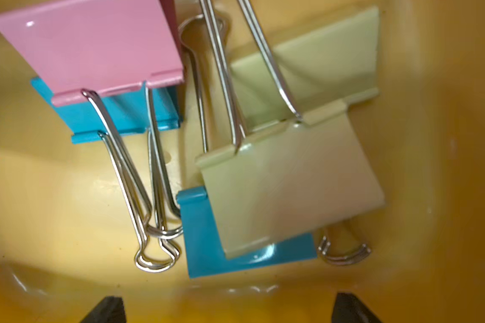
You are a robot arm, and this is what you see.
If the arm reached for the image centre instead of the pink clip located at (97, 40), which way would it be off from the pink clip located at (97, 40), right or left?
a. left
b. right

b

Which side edge, left or right, could the pink clip located at (97, 40) reach only after the longer sideways trip?
a. left
b. right

b

Which of left or right would make the claim 'the blue clip located at (125, 105) isn't on the gripper's ___' the truth, judging by the camera view?
a. left
b. right

b

